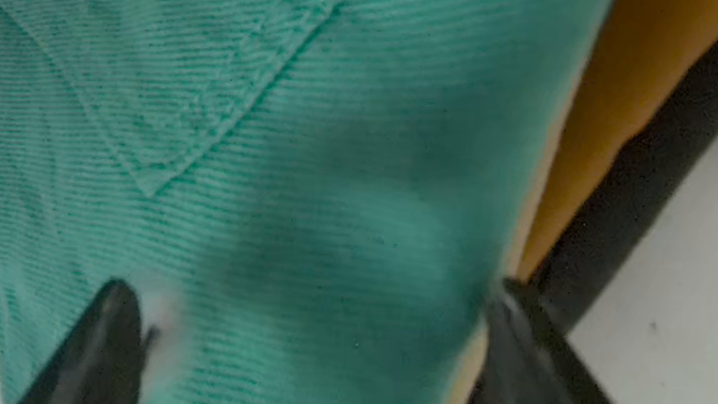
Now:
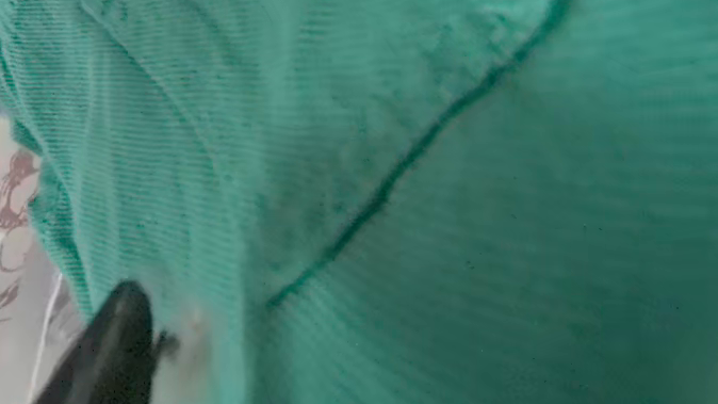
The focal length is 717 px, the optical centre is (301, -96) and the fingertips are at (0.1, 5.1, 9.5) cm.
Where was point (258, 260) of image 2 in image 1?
[140, 165]
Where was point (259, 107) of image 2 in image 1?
[123, 46]
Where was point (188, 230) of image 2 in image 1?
[54, 157]
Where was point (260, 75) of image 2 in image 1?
[123, 20]
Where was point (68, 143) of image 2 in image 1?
out of view
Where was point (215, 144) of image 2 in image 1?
[81, 81]
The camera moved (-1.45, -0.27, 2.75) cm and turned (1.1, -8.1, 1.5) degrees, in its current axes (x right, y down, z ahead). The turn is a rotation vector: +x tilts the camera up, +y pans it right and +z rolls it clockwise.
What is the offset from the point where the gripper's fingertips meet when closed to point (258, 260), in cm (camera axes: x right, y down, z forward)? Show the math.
Match in image 1: (140, 165)
Lens distortion: small
With the camera's turn undone = (140, 165) rotated by (-1.1, 8.1, -1.5) degrees = (250, 178)
Disparity in y = 178 - 260 = -82 px
Pixels from centre = 178 - (-96) = 274 px
Depth = (focal length * move down - pixels from centre * move ahead) / disparity = (717 * (-0.27) - 274 * 2.75) / (-82) = (-193.59 - 753.5) / (-82) = -947.09 / (-82) = 11.5 cm
Right of the camera ~ -0.7 cm
Down from the camera ~ 5.4 cm
From the fingertips = (right, down, depth) - fingertips = (-0.7, 5.4, 11.5) - (0.1, 5.1, 9.5) = (-0.8, 0.3, 2.0) cm
Between the fingers? no
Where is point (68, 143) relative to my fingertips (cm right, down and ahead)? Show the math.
Match in image 1: out of view, so can't triangulate
Estimated depth ~ 16.8 cm
Right of the camera ~ -5.5 cm
Down from the camera ~ 5.2 cm
From the fingertips = (right, down, depth) - fingertips = (-5.5, 5.2, 16.8) - (0.1, 5.1, 9.5) = (-5.6, 0.1, 7.3) cm
Between the fingers? no
